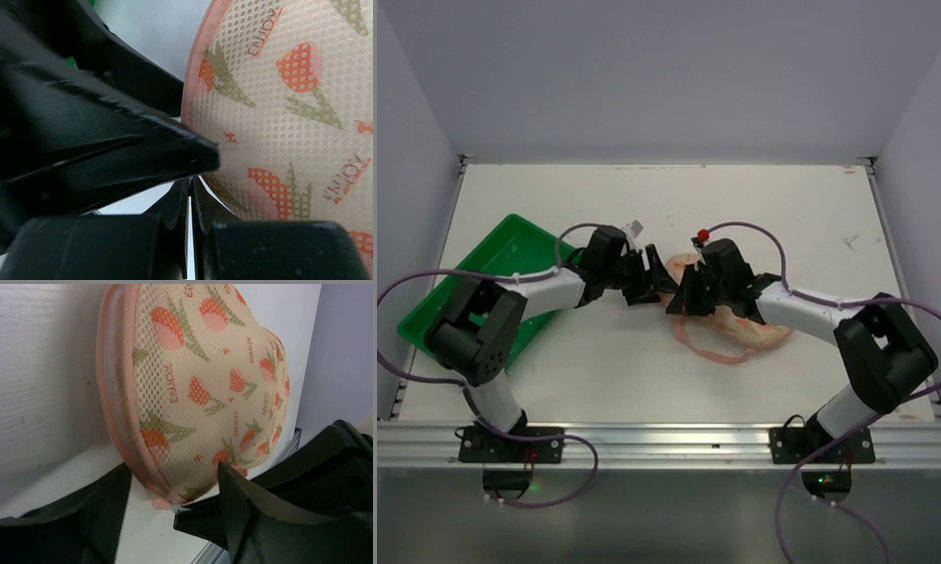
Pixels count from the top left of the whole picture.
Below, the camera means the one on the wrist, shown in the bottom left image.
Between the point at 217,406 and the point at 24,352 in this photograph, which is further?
the point at 217,406

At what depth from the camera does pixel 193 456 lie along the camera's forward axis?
145mm

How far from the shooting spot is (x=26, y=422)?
0.411 feet

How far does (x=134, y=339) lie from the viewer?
10.8 cm

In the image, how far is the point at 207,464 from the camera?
15.6 centimetres

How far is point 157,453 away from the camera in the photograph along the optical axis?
0.413ft

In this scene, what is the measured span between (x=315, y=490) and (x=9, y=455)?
16.9 cm

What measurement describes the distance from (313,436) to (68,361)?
27.69 inches

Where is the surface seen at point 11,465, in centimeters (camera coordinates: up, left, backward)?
(-2.2, 10.0, -12.5)

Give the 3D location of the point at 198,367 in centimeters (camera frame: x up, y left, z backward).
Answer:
(3.5, -0.5, -13.5)

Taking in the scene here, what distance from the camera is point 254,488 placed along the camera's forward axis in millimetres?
98

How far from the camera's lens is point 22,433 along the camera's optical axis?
4.94 inches

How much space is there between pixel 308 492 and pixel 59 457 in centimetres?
15.3

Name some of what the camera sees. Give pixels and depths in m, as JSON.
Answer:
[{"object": "bag", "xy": [198, 383], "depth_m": 0.138}]

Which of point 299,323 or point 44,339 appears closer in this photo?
point 44,339

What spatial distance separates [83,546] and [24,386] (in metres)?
0.094

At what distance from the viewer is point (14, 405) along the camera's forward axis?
4.68 inches

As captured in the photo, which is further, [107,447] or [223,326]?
[107,447]
